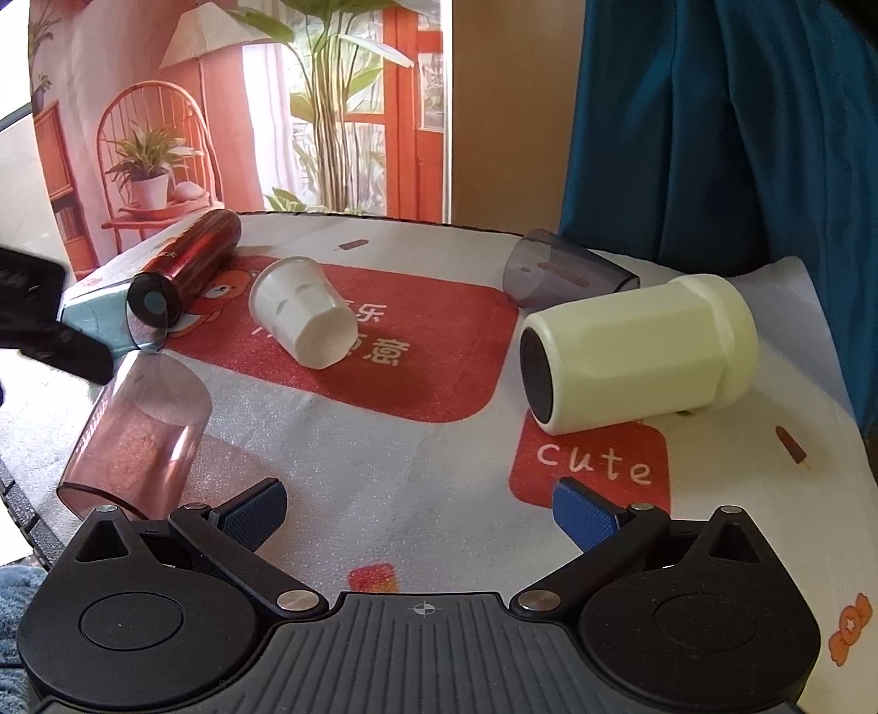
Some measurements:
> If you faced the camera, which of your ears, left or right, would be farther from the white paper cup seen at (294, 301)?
left
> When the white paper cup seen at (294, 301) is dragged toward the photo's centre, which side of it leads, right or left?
right
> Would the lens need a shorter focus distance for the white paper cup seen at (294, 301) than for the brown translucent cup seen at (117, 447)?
no
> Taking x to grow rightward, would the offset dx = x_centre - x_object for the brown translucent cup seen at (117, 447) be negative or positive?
positive
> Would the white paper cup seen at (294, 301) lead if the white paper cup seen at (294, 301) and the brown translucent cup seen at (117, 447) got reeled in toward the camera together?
no
